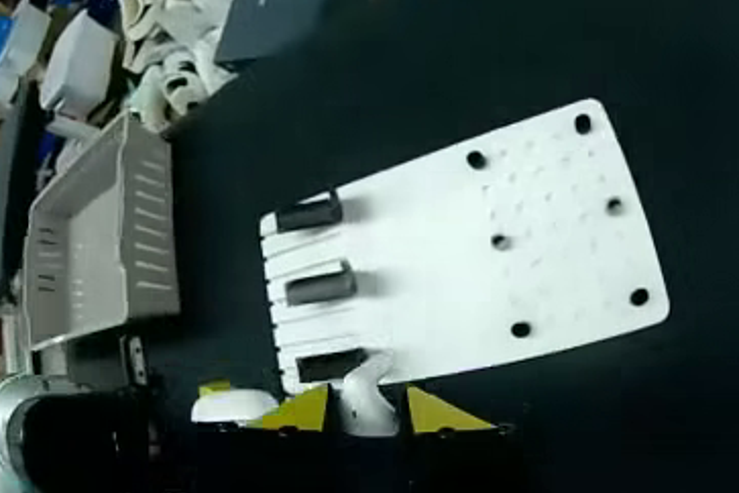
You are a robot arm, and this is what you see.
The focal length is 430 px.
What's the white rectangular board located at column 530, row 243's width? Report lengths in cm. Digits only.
15.6
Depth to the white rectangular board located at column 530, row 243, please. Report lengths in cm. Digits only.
27.0
